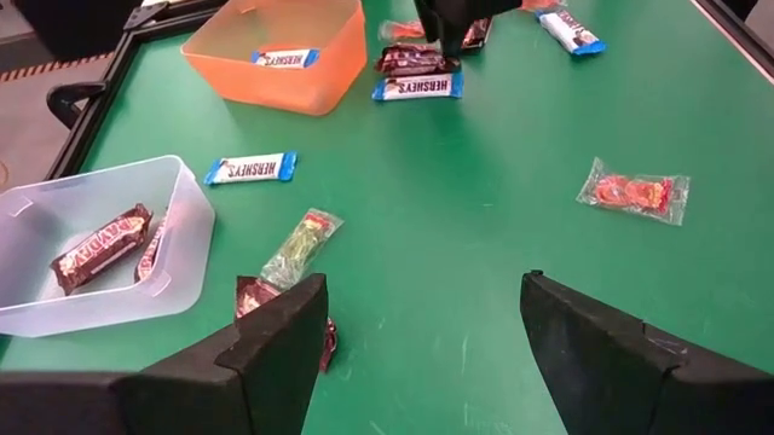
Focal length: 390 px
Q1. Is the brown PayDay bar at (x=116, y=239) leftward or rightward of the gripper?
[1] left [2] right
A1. 1

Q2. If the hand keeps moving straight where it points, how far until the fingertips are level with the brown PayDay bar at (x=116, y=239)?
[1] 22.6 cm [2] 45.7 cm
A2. 1

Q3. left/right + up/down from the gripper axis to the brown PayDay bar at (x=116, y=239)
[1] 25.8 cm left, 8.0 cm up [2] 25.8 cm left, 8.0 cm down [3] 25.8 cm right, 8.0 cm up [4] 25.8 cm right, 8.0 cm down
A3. 2

